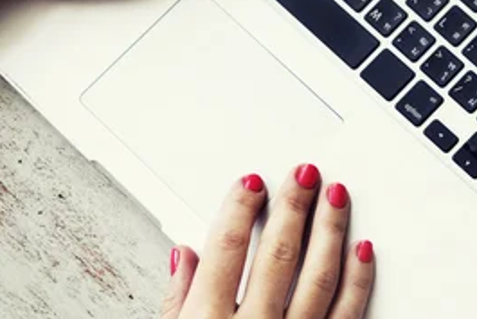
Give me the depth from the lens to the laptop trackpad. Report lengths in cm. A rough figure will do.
approximately 102 cm
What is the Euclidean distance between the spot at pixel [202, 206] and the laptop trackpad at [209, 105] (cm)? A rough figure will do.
approximately 5 cm
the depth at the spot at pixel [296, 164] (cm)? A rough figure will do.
approximately 101 cm
